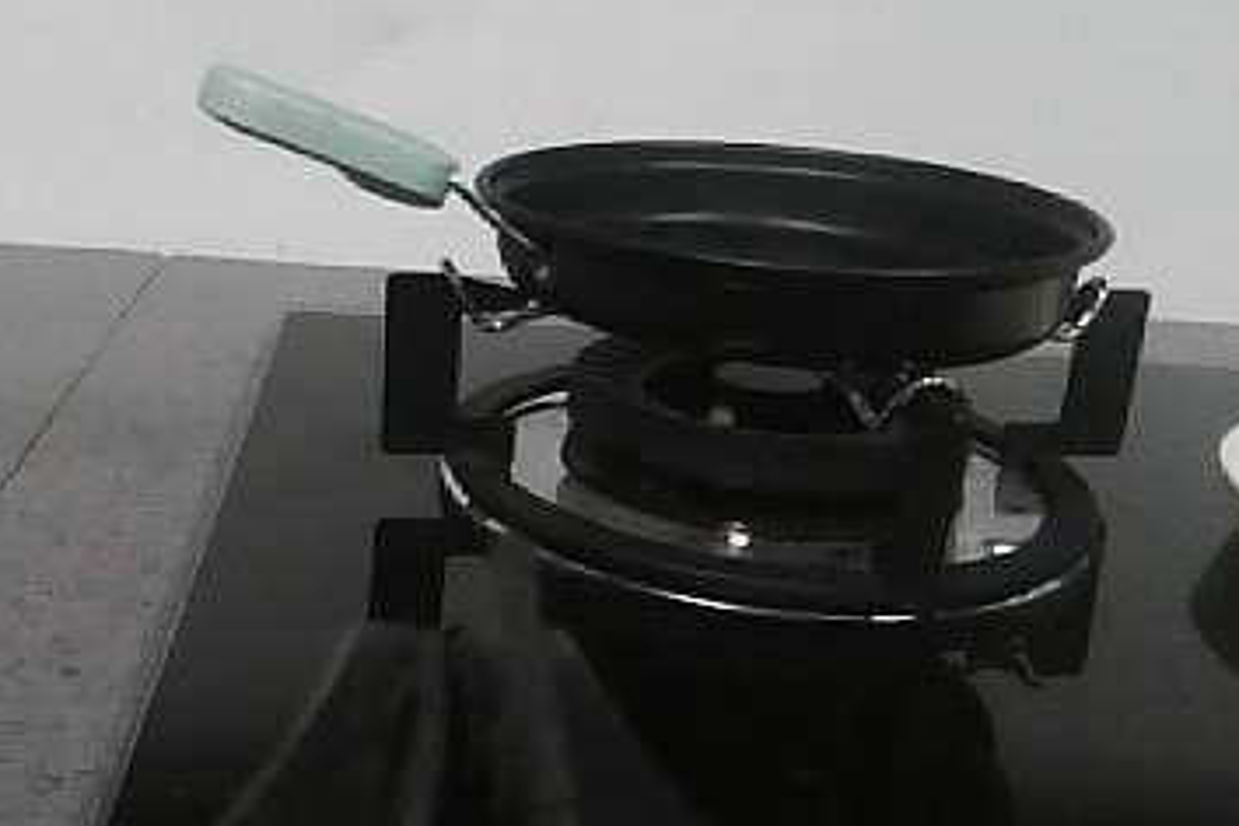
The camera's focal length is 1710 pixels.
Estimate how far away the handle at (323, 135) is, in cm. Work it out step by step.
Actual span ≈ 6.1 cm
Edges: (200, 86), (450, 186)
Apparent span = √((450 - 200)² + (186 - 86)²) = 269 px
Depth = focal length · actual span / apparent span = 1710 · 6.1 / 269 = 38.8 cm
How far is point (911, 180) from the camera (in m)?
0.521
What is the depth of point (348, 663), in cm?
11.7
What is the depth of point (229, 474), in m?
0.487
